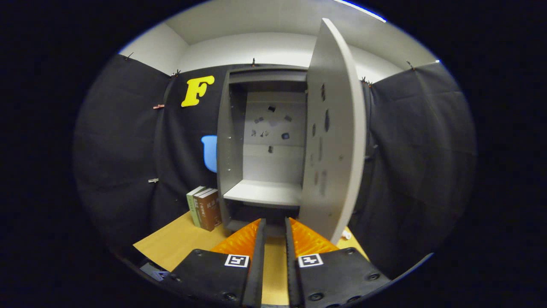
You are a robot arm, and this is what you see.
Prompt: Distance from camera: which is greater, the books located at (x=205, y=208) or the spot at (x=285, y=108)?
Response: the spot at (x=285, y=108)

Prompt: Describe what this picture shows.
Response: A gripper with two orange fingers faces an open, empty-looking grey cabinet on a light wood surface, with dark cloth hung around it.

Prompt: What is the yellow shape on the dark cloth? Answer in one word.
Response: Letter

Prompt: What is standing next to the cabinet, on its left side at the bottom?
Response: Some books are standing next to the cabinet.

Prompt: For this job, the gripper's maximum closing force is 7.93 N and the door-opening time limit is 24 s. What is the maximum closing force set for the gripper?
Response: 7.93 N

